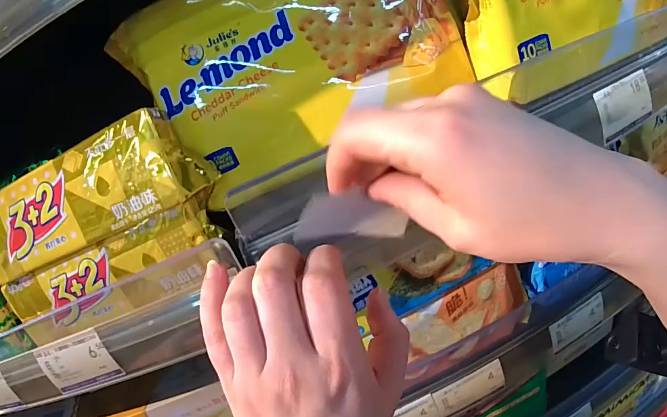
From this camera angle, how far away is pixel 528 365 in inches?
14.67

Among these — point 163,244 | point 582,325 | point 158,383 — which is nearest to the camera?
point 163,244

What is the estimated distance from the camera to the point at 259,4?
0.790ft

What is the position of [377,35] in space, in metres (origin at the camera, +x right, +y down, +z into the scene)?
(0.028, -0.110, 0.250)

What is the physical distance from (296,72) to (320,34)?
0.098ft

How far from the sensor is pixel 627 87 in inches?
9.63

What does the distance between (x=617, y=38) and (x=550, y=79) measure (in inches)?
3.25

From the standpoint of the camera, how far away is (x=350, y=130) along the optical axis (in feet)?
0.53

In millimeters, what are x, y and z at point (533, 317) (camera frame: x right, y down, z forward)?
(175, 98, 328)

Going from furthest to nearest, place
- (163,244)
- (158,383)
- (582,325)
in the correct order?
(582,325)
(158,383)
(163,244)

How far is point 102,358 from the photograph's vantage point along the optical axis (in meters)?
0.24

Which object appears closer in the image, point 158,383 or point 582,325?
point 158,383

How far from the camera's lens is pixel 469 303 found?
0.31 meters

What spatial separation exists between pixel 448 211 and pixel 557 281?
0.23 m

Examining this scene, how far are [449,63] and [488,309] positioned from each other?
0.643ft

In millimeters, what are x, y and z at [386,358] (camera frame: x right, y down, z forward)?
(27, 77, 201)

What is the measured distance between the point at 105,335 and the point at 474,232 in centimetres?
23.0

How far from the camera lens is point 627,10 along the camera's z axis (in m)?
0.24

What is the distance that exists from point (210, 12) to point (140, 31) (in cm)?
5.1

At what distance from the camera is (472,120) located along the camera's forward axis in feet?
0.45

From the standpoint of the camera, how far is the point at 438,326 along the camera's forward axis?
1.023 ft
